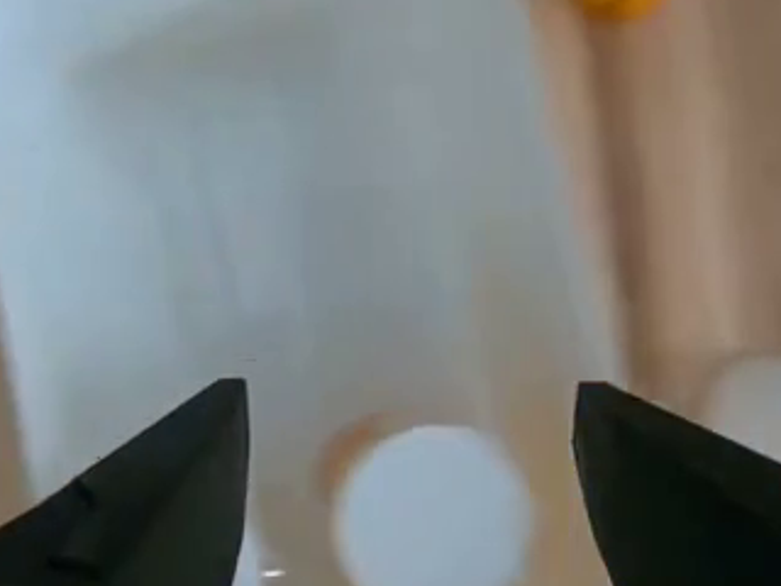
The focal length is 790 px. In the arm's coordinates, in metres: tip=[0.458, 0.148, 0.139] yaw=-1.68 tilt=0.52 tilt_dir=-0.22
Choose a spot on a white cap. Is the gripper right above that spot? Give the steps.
White cap: at (435, 516)
Going straight down, the gripper lands at: (351, 404)
Error right in the picture ≈ 0.013 m
Error up in the picture ≈ -0.024 m
Picture right, in the arm's axes = (cos(yaw), sin(yaw)) = (cos(-1.68), sin(-1.68)) = (-0.109, -0.994)
Picture up, in the arm's axes = (-sin(yaw), cos(yaw)) = (0.994, -0.109)
Move = error right × picture right + error up × picture up = 0.013 × (-0.109, -0.994) + (-0.024) × (0.994, -0.109) = (-0.025, -0.010) m
Target = tip + move = (0.458, 0.148) + (-0.025, -0.010) = (0.433, 0.138) m
Length of the move = √((-0.025)² + (-0.010)²) = 0.027 m
Lined up (within 0.02 m)? 0.027 ≥ 0.02, so no
